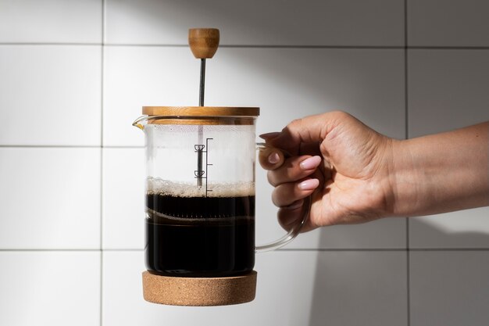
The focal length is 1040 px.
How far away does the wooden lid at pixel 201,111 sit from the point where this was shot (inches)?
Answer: 36.0in
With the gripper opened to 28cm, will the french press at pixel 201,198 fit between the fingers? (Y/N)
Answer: Y
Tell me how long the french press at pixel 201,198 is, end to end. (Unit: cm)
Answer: 24.6cm
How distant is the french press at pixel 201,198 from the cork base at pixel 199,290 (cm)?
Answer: 8.2cm
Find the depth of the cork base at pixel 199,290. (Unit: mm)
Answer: 924mm
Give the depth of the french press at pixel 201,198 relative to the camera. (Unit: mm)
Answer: 926mm
